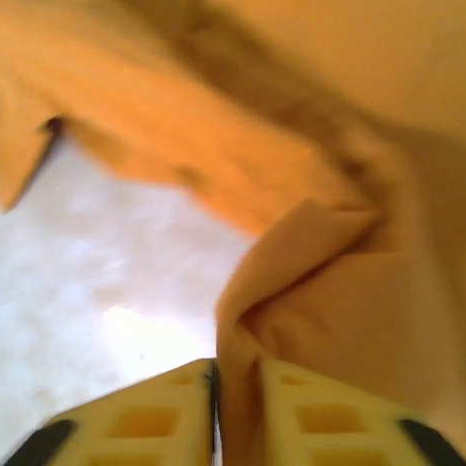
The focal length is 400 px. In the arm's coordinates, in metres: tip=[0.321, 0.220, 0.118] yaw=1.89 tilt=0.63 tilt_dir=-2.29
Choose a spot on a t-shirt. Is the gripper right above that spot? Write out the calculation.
T-shirt: pixel (316, 285)
Going straight down, the gripper lands at: (238, 378)
Gap right in the picture: about 0.008 m
Gap up in the picture: about 0.018 m
Picture right, in the arm's axes = (cos(yaw), sin(yaw)) = (cos(1.89), sin(1.89)) = (-0.314, 0.949)
Picture up, in the arm's axes = (-sin(yaw), cos(yaw)) = (-0.949, -0.314)
Move = gap right * picture right + gap up * picture up = 0.008 * (-0.314, 0.949) + 0.018 * (-0.949, -0.314) = (-0.020, 0.002) m
New position = tip + move = (0.321, 0.220) + (-0.020, 0.002) = (0.301, 0.222) m
Length of the move = sqrt((-0.020)^2 + 0.002^2) = 0.02010 m
Lined up (within 0.02 m)? 0.02010 >= 0.02, so no
